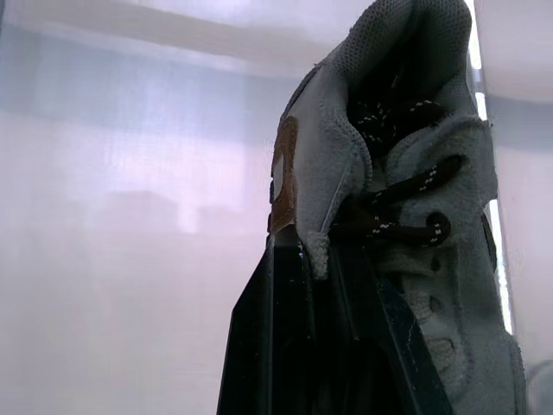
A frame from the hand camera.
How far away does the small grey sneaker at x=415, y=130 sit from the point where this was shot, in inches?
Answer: 3.6 in
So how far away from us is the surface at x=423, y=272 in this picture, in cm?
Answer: 8.4 cm
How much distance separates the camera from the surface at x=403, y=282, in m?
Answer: 0.086 m
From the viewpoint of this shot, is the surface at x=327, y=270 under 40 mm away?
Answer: no
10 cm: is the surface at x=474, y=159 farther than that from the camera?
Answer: no
